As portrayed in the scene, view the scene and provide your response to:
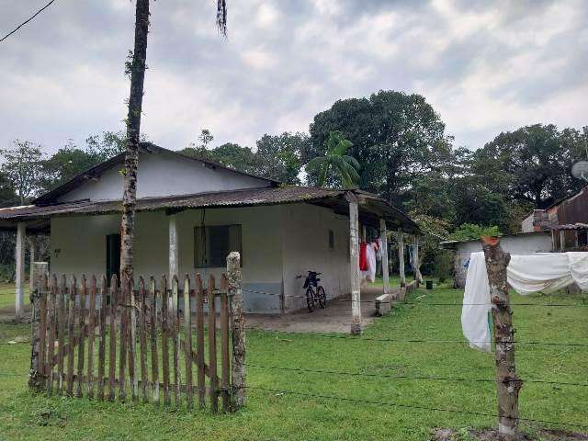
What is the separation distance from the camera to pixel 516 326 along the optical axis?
9.41m

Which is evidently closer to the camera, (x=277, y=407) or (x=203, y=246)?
(x=277, y=407)

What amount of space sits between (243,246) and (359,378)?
6752mm

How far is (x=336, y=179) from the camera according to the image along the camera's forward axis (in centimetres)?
3297

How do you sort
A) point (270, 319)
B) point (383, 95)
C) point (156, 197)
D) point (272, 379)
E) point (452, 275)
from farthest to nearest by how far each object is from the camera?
point (383, 95) > point (452, 275) > point (156, 197) > point (270, 319) > point (272, 379)

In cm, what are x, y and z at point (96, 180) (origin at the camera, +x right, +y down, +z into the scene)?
(-612, -124, 1446)

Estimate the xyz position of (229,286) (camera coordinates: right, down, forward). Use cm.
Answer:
(-62, 63, 446)

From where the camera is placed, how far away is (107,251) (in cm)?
1377

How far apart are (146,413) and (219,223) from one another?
807cm

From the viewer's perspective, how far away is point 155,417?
439cm

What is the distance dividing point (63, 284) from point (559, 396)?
17.7 ft

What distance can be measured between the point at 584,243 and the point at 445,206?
12.3 m

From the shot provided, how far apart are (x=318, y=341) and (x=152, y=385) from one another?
417 centimetres

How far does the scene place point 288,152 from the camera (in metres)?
32.4

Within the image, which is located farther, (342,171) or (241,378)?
(342,171)

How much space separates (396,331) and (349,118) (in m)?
24.7

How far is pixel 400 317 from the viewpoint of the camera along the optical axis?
11.1 meters

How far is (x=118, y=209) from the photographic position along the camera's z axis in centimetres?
1025

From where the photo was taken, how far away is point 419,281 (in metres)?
22.0

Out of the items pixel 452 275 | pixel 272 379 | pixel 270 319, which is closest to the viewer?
pixel 272 379

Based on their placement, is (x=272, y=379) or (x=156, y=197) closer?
(x=272, y=379)

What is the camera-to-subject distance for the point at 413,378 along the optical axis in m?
5.64

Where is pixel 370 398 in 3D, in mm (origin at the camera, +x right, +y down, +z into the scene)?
(804, 1862, 4898)
